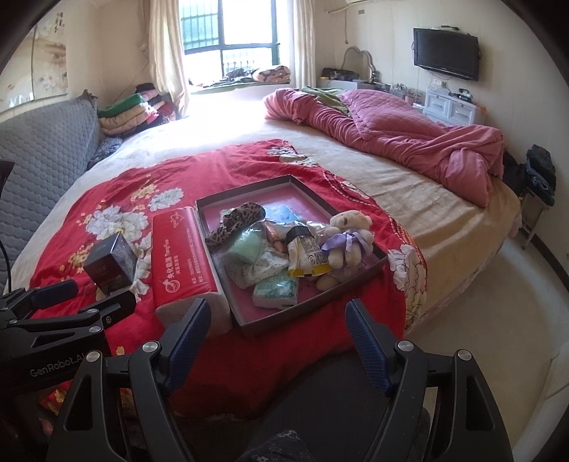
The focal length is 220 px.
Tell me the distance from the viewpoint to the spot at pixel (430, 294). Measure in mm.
333
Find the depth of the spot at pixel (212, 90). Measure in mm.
2303
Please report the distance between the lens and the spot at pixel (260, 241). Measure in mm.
301
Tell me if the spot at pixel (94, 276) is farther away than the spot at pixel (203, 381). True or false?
true
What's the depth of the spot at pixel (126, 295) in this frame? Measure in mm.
128
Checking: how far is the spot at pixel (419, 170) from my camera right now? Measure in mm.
574
